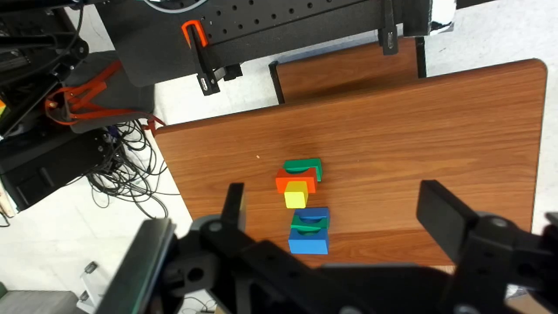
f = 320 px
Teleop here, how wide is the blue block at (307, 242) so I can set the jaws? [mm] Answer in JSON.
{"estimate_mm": 33}
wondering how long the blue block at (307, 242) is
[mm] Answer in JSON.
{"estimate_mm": 64}
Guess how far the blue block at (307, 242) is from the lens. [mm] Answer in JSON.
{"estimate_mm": 505}
